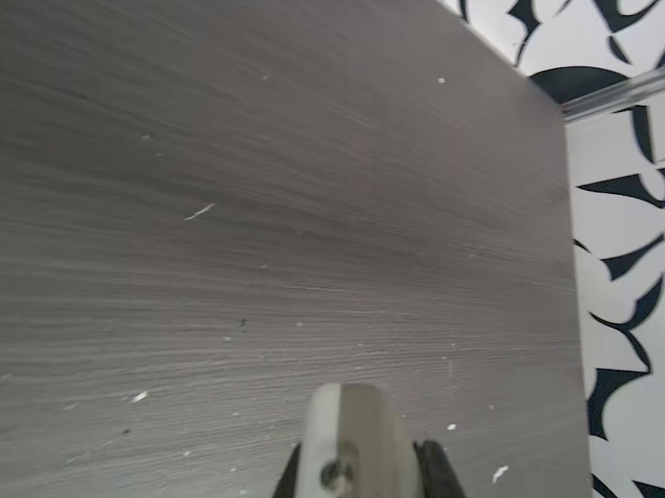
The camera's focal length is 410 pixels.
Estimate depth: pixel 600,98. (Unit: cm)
74.8 centimeters

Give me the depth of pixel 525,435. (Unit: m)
0.538 meters

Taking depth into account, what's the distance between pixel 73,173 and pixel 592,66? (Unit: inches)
31.3 inches

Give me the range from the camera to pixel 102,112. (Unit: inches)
10.5 inches

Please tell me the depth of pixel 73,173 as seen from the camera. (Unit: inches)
10.0 inches

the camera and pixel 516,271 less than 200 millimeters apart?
no

